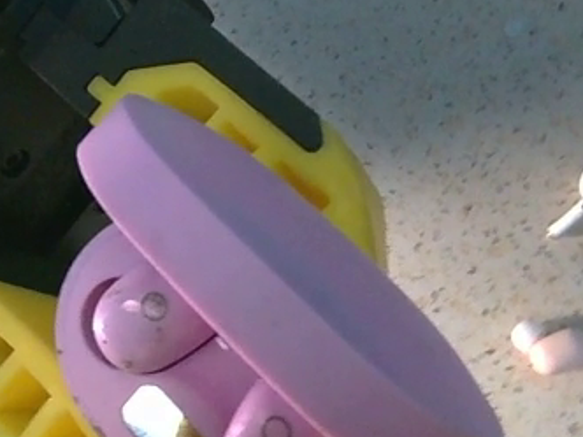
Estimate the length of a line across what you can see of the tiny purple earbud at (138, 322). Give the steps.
True span ≈ 1.4 cm
Endpoints: (107, 291), (177, 361)
Span in the image = √((177 - 107)² + (361 - 291)²) = 99 px
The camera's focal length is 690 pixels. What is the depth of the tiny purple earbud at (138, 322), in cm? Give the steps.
Depth = focal length · true span / span in the image = 690 · 1.4 / 99 = 9.8 cm
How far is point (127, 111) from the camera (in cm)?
7.5
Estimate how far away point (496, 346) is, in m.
0.266
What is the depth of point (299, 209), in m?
0.079
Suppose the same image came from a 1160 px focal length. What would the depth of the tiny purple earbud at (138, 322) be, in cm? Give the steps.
Depth = focal length · true span / span in the image = 1160 · 1.4 / 99 = 16.4 cm
